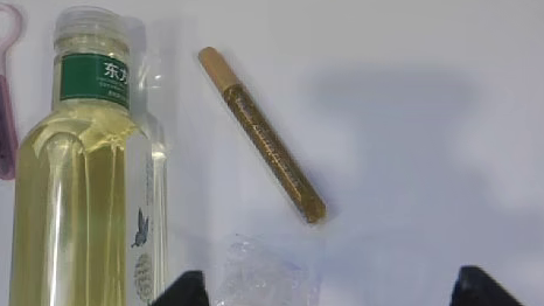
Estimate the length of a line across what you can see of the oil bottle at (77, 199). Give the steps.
True size ~ 8.0 cm
Edges: (14, 197), (166, 204)
Size in pixels = sqrt((166 - 14)**2 + (204 - 197)**2) = 152 px
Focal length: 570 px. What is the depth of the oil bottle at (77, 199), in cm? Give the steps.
Distance from the camera = focal length * true size / size in pixels = 570 * 8.0 / 152 = 30.0 cm
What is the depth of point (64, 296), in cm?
27.1
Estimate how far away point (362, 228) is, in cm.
32.7
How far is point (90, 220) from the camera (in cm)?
28.3
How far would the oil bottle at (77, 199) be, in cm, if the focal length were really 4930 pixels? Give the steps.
Distance from the camera = focal length * true size / size in pixels = 4930 * 8.0 / 152 = 259.5 cm
